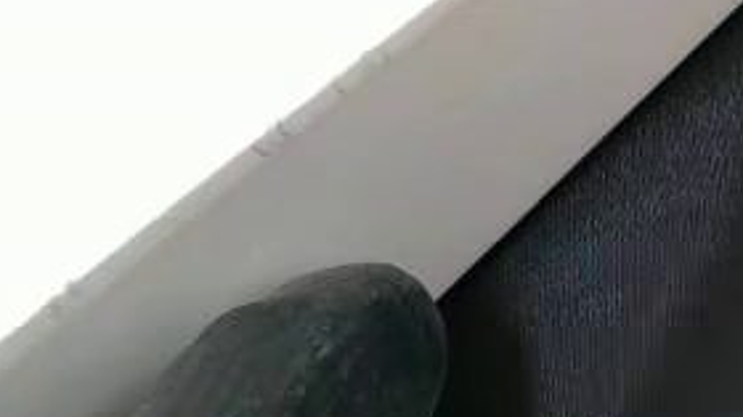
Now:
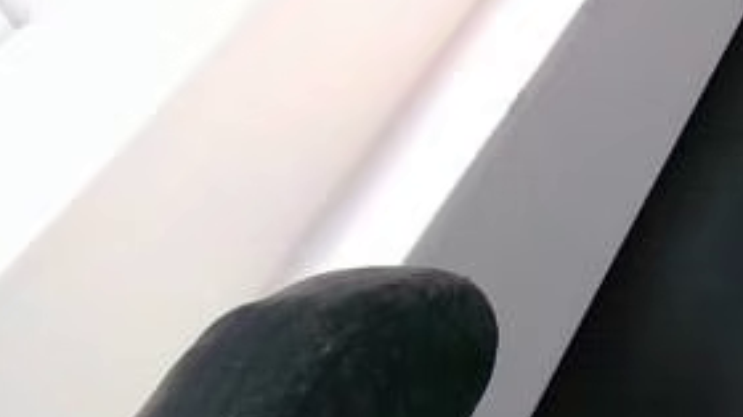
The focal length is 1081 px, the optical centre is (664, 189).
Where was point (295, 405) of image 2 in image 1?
on the gripper
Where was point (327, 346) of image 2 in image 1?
on the gripper
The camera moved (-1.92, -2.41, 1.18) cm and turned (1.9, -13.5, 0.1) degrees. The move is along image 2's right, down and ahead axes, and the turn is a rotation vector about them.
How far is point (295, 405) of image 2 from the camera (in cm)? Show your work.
Same point in image 1: it moves with the camera, so can't triangulate
Depth ≈ 6.7 cm
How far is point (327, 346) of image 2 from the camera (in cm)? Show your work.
Same point in image 1: it moves with the camera, so can't triangulate
Depth ≈ 7.2 cm
